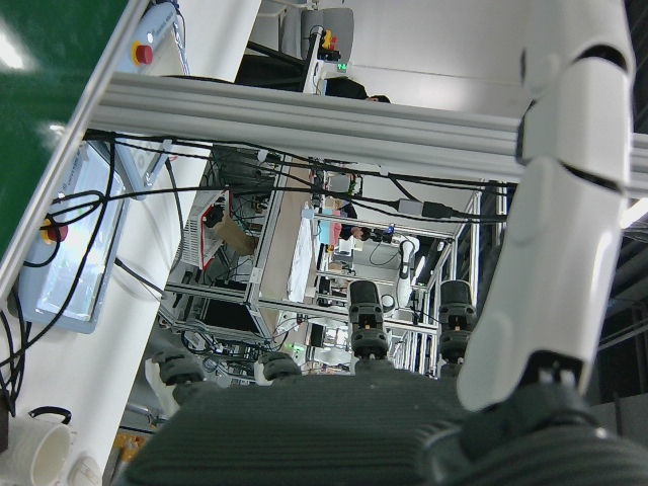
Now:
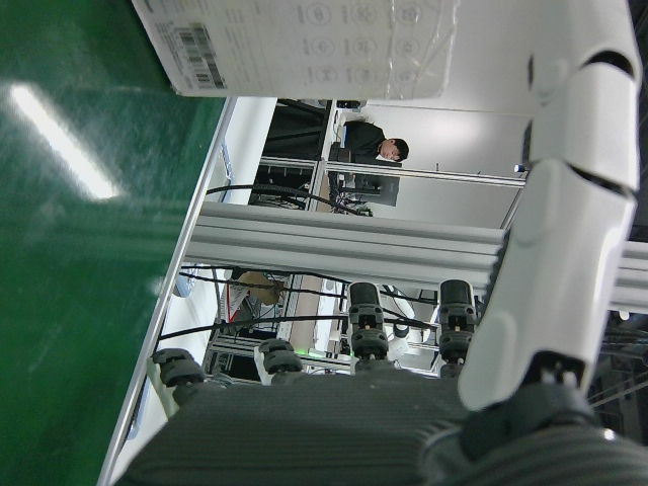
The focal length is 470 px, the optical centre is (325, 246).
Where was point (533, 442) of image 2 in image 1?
on the gripper
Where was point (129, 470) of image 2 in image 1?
on the gripper
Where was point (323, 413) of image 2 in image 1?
on the gripper
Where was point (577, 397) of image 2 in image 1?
on the gripper
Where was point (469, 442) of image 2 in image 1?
on the gripper
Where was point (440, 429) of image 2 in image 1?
on the gripper
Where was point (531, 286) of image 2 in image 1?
on the gripper
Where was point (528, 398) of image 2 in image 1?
on the gripper
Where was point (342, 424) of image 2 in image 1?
on the gripper
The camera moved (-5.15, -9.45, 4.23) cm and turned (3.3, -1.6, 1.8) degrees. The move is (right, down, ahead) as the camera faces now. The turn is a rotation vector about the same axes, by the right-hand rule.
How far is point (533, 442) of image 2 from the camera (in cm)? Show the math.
Match in image 1: it moves with the camera, so can't triangulate
Depth by eye: about 6.7 cm
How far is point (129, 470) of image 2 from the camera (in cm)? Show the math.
Match in image 1: it moves with the camera, so can't triangulate
Depth by eye: about 7.4 cm
